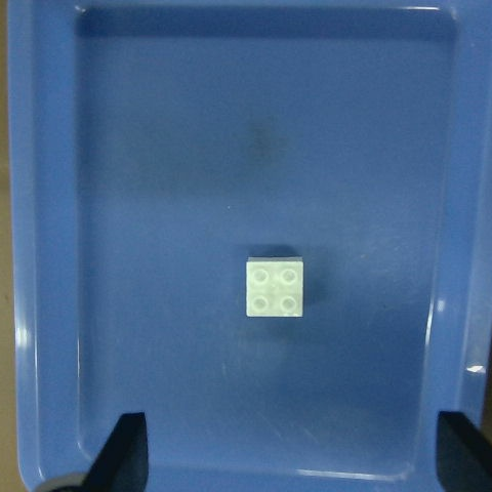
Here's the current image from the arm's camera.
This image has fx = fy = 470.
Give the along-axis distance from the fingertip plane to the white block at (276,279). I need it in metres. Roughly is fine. Around 0.14 m.
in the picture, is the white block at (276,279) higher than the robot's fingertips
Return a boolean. True.
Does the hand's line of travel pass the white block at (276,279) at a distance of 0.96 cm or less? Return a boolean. False
